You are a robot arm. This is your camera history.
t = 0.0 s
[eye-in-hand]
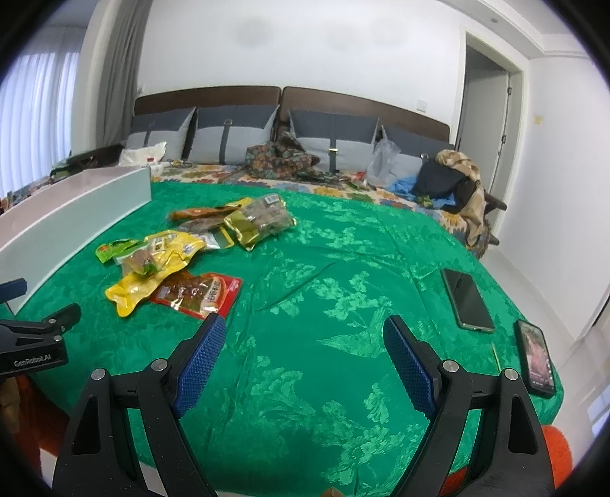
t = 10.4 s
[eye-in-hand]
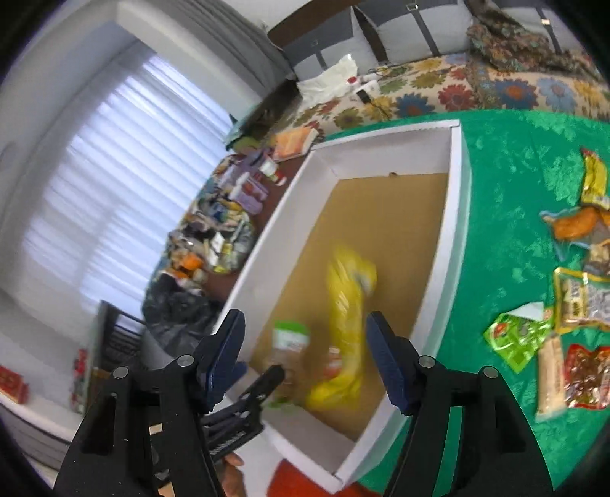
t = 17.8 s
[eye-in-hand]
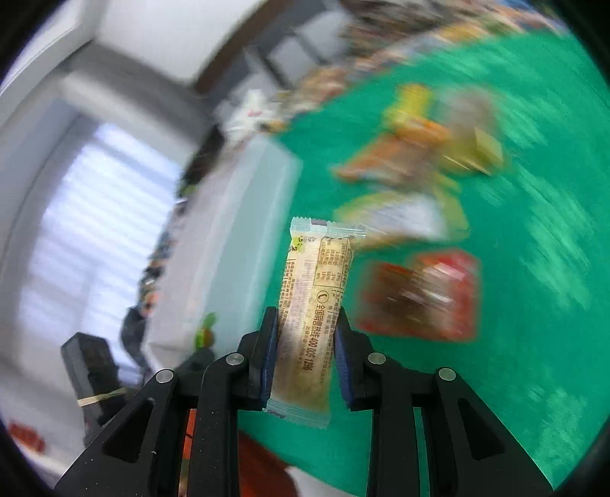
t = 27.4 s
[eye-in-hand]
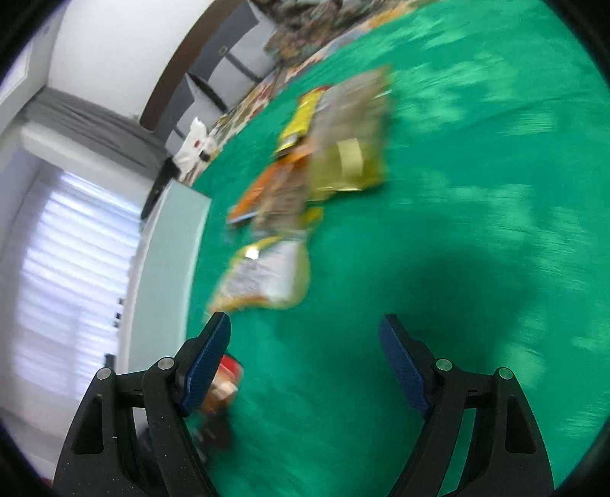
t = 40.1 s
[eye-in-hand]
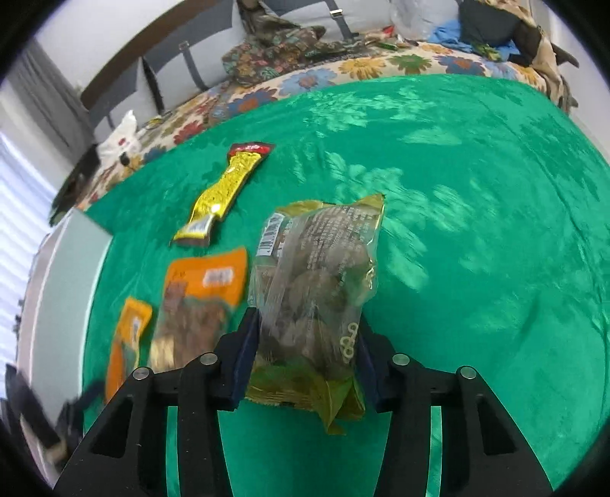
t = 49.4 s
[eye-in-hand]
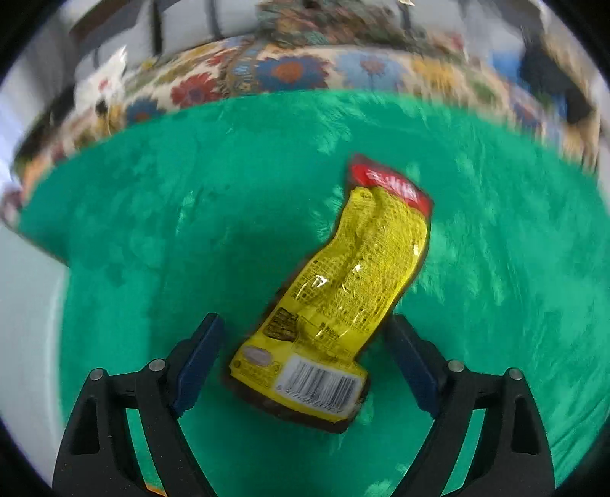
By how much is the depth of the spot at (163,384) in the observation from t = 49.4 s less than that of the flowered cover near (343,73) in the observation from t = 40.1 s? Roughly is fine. 44 cm
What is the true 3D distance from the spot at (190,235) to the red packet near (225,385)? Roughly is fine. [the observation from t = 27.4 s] 30 cm
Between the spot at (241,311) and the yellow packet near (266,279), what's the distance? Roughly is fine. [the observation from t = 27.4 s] 9 cm
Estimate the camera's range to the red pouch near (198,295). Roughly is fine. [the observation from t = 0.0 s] 26 cm
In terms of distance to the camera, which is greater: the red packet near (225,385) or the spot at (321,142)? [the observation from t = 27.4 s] the red packet near (225,385)
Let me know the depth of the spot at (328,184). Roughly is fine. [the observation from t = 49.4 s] 15 cm
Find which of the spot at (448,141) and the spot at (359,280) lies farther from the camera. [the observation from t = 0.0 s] the spot at (448,141)
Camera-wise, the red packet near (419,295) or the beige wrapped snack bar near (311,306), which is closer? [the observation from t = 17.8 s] the beige wrapped snack bar
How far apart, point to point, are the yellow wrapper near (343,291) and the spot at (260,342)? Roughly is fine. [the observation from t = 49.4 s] 5 cm
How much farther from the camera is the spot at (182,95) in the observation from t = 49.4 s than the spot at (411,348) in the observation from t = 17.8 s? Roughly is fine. 22 cm
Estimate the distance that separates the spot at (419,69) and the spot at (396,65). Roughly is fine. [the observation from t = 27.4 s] 4 cm
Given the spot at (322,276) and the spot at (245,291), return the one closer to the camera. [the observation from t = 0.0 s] the spot at (245,291)
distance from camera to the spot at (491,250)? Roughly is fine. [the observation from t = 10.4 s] 24 cm
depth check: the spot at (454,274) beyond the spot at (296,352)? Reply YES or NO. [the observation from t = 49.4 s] YES
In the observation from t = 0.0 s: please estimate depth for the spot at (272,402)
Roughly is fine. 17 cm
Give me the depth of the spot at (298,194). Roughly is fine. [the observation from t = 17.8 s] 42 cm
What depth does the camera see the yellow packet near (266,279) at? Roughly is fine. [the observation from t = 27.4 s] 18 cm
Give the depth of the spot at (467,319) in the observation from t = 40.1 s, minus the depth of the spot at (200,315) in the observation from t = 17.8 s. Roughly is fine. -19 cm
